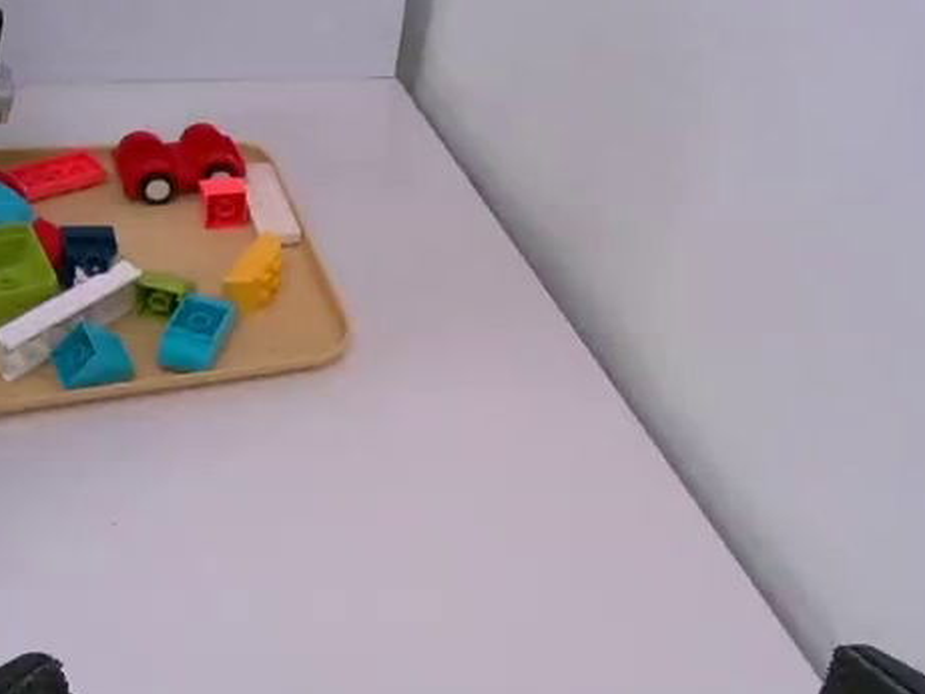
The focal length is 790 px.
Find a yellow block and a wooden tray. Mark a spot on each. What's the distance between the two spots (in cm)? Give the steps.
Yellow block: pixel (251, 281), depth ≈ 53.0 cm
Wooden tray: pixel (301, 331), depth ≈ 54.9 cm
Gap across the image ≈ 4.4 cm
Depth gap = 54.9 - 53.0 = 1.9 cm
Straight-line distance = √(gap across the image² + depth gap²) = √(4.4² + 1.9²) = 4.8 cm
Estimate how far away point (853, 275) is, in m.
0.418
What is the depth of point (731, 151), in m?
0.479
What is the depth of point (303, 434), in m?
0.492
